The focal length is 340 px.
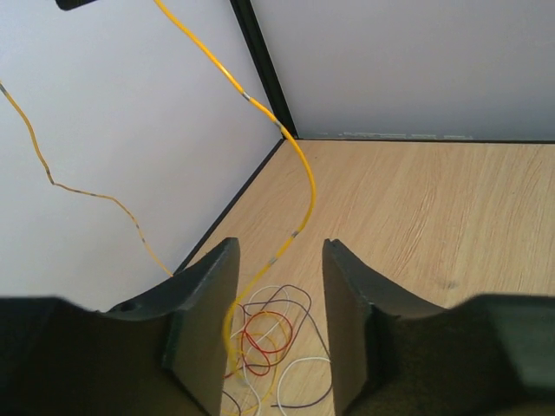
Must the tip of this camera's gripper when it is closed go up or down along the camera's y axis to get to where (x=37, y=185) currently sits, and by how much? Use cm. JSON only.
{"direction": "up", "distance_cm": 5.0}

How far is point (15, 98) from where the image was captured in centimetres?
42.2

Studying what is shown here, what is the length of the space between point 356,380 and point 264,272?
490 mm

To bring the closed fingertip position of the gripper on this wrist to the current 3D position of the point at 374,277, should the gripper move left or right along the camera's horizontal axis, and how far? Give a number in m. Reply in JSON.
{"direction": "right", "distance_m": 0.034}

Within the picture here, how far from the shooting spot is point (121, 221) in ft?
1.845

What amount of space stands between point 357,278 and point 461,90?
0.664 m

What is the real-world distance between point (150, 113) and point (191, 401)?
57.6cm

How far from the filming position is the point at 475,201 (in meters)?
0.513

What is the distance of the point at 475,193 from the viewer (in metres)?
0.524

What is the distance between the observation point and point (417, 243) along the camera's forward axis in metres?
0.495

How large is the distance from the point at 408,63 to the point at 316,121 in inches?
10.22

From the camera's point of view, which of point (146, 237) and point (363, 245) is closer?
point (363, 245)

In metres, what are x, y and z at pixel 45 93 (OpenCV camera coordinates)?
(-0.310, -0.155, 0.448)

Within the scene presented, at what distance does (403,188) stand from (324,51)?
0.334 metres

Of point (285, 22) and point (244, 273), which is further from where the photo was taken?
point (285, 22)

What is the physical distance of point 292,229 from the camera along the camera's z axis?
607mm

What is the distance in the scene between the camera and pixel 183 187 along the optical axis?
655mm

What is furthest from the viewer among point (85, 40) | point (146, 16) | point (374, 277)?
point (146, 16)

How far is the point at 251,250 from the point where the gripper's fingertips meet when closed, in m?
0.461

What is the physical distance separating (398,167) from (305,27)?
33.8 centimetres

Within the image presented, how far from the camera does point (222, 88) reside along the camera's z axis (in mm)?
701

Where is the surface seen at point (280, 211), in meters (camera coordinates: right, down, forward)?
(0.005, 0.004, 0.653)

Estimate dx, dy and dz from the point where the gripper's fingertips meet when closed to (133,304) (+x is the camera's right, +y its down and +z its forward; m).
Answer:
(-0.026, 0.003, -0.075)

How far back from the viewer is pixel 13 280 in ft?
1.474

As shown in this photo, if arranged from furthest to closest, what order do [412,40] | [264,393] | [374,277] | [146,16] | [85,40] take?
[412,40] > [146,16] > [85,40] > [264,393] > [374,277]

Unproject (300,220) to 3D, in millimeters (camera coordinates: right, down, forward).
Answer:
(41, 21, 616)
